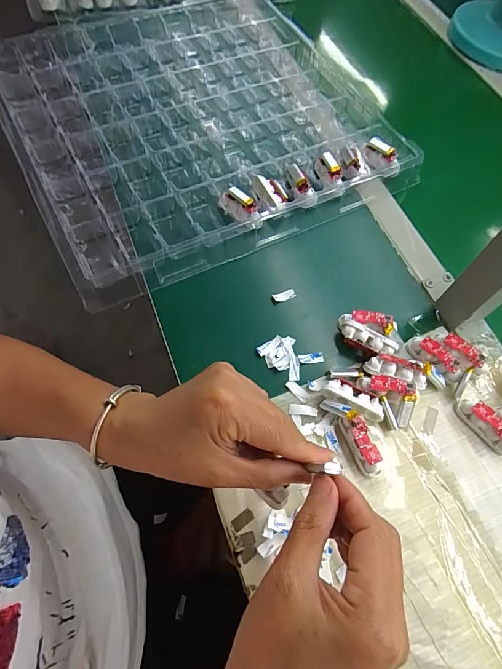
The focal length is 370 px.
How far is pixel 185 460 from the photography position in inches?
8.61

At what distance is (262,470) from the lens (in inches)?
8.85

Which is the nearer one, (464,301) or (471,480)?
(471,480)

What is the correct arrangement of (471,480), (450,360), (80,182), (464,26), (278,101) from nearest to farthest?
(471,480) → (450,360) → (80,182) → (278,101) → (464,26)

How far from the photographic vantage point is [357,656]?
0.153 m

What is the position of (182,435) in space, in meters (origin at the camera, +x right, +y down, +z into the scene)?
(-0.041, 0.061, 0.217)

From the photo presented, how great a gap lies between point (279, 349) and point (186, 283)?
0.426ft

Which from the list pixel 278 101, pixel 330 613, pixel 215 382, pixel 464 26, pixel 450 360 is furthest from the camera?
pixel 464 26

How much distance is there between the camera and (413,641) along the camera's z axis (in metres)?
0.273

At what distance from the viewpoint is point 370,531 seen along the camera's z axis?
0.187 m

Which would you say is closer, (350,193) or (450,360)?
(450,360)

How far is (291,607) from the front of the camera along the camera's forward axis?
17.1 centimetres

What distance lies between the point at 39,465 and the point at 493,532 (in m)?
0.443

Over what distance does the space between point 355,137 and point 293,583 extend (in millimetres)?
536

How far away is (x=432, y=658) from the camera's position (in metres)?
0.268

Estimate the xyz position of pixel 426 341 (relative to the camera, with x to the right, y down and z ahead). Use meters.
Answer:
(0.182, 0.009, 0.376)

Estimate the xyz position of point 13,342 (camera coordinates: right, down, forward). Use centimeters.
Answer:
(-20.2, 0.8, 31.8)

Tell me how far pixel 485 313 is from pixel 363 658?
1.155ft

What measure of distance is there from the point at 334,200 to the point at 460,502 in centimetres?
36.8

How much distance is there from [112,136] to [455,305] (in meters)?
0.493

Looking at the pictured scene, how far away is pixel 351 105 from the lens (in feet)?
1.773

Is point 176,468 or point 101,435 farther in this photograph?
point 101,435

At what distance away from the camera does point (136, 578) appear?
366 millimetres
